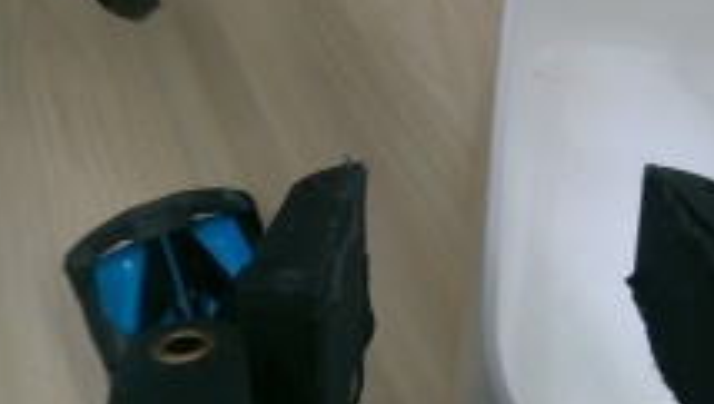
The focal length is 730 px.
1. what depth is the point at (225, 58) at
Approximately 353 millimeters.
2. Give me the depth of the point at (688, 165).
Approximately 312 millimeters.
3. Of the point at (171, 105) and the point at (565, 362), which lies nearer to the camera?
The point at (565, 362).
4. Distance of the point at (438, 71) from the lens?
Approximately 345 millimeters.
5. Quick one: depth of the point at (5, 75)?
Approximately 348 millimeters.
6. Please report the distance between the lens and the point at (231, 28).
Approximately 362 millimeters.
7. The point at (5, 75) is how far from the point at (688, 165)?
Approximately 314 millimeters.
